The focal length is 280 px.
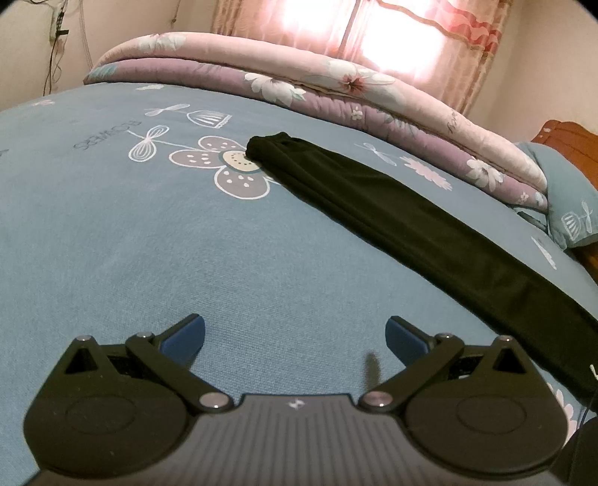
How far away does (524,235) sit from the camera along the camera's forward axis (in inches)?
21.76

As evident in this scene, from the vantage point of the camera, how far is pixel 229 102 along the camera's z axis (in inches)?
23.97

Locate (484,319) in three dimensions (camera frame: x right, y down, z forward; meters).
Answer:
(0.191, 0.068, 0.228)

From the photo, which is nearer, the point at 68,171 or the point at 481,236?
the point at 68,171

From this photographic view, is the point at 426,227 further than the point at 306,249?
Yes

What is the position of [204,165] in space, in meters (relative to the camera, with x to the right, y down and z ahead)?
(-0.106, -0.101, 0.303)

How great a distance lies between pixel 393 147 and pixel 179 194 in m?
0.661

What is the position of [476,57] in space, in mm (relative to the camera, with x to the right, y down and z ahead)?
(1518, -1627, 1506)

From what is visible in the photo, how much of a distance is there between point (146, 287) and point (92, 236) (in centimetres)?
7.1

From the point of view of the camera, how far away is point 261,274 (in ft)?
0.641

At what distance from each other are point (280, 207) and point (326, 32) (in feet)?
7.206

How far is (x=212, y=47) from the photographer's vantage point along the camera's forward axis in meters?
0.672

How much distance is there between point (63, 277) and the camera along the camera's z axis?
135 mm

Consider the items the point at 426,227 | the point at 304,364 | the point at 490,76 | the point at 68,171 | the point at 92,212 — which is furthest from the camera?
the point at 490,76

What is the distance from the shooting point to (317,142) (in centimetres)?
50.9

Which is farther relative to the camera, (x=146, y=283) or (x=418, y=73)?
(x=418, y=73)

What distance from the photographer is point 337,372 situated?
0.150m

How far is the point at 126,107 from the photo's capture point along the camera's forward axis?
0.434 metres

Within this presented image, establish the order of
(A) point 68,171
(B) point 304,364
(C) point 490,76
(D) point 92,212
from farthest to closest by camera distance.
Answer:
(C) point 490,76
(A) point 68,171
(D) point 92,212
(B) point 304,364

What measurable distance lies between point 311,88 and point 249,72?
7.78 inches

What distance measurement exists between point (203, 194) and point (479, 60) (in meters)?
2.595

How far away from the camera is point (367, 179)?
1.203ft

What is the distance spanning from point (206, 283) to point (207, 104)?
0.537 metres
